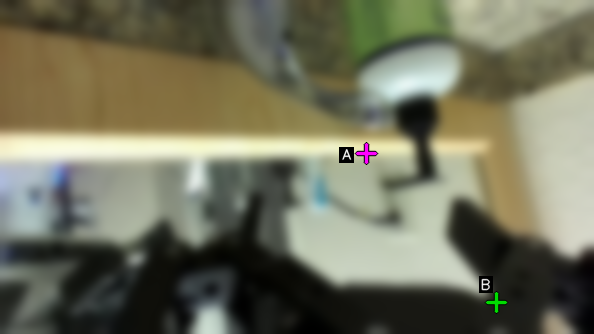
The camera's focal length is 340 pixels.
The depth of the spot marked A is 31.9 cm.
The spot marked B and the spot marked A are 24.5 cm apart.
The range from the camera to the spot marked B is 7.9 cm.
